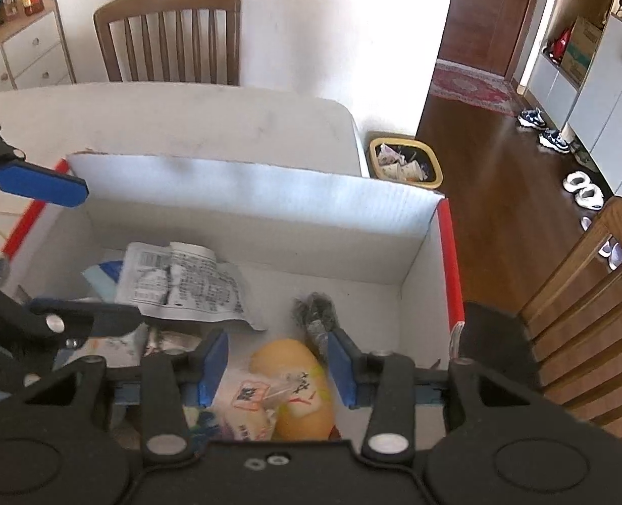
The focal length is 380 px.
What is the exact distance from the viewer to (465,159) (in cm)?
173.9

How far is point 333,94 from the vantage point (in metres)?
1.16

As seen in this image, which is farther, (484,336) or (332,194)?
(484,336)

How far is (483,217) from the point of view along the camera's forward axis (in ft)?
4.92

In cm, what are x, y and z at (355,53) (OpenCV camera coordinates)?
(14.7, -61.4, 104.2)

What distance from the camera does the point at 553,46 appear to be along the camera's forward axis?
1847 millimetres

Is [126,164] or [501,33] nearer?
[126,164]

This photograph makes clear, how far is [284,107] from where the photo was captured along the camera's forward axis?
18.78 inches

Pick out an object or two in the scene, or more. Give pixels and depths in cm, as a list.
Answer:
- yellow packet [298, 383]: 20.9 cm
- open cardboard box [266, 202]: 25.7 cm
- crumpled printed wrapper [182, 283]: 24.1 cm

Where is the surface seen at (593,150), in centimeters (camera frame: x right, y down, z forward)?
(159.4, -55.3, 159.6)

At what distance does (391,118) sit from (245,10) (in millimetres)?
604

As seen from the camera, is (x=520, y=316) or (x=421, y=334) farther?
(x=520, y=316)

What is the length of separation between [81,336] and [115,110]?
452 millimetres

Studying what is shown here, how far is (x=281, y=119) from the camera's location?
18.02 inches

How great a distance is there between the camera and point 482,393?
0.08 meters

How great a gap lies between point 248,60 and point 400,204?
3.451 feet

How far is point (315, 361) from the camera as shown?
230 mm

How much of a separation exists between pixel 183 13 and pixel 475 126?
169.2 centimetres
